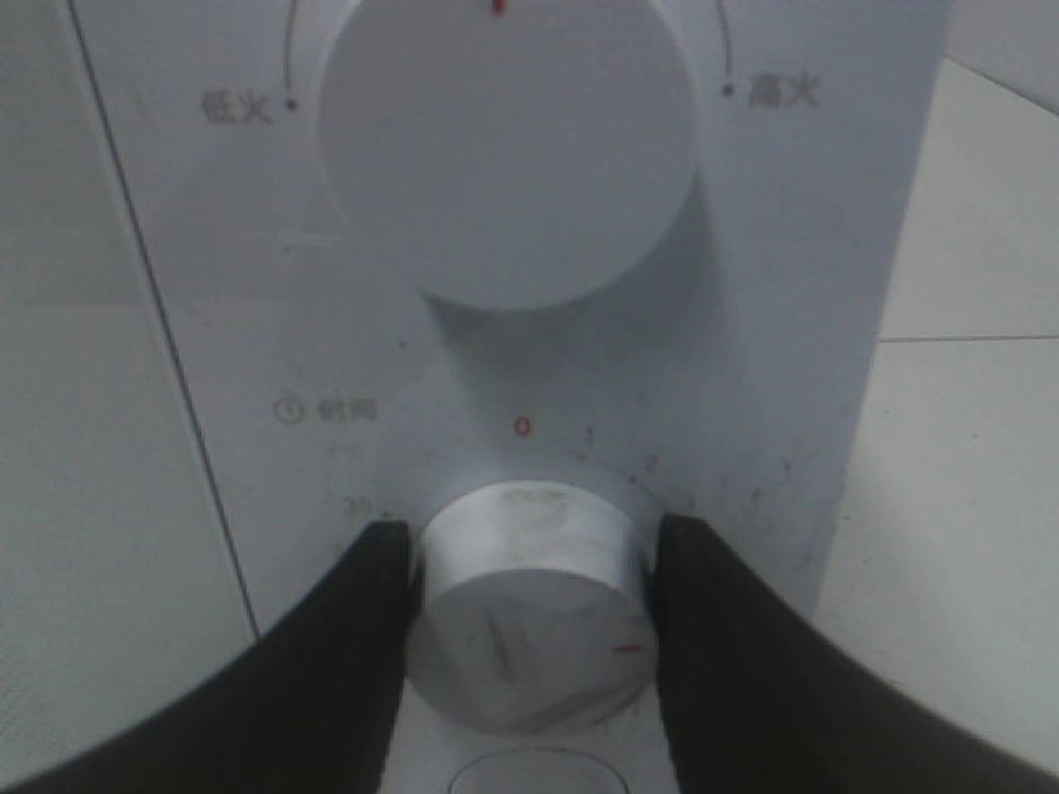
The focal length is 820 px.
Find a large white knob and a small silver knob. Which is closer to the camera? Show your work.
Large white knob: at (505, 149), depth ≈ 8.0 cm
Small silver knob: at (527, 614), depth ≈ 11.0 cm
Depths: 8.0 < 11.0
Closer: large white knob
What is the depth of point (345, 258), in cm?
10.1
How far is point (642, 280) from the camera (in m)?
0.104
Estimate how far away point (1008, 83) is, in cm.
78.5
